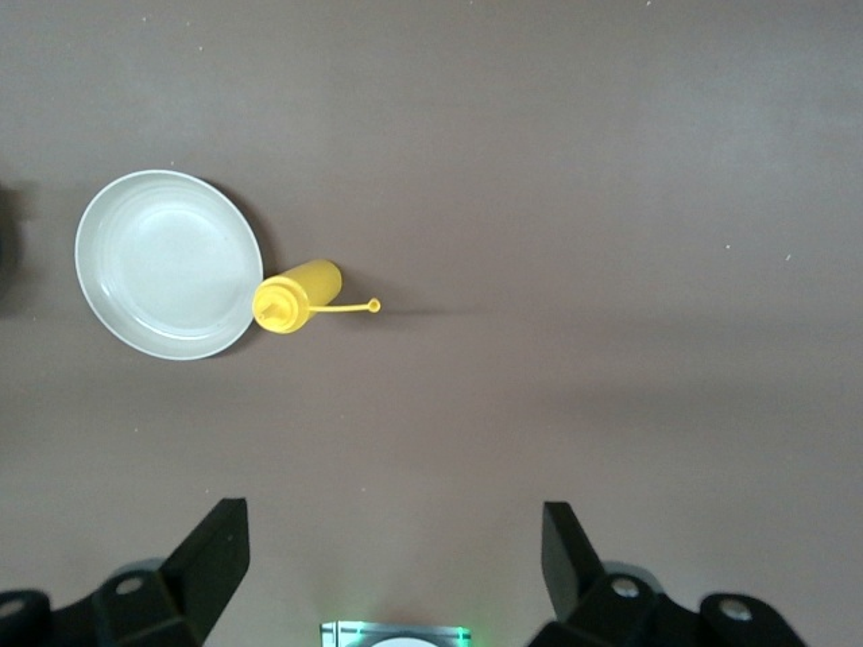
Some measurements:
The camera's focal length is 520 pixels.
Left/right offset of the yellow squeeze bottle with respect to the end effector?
9.7 cm to the left.
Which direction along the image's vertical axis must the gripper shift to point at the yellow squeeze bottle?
Up.
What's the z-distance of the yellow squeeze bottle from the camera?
Around 42.4 cm.
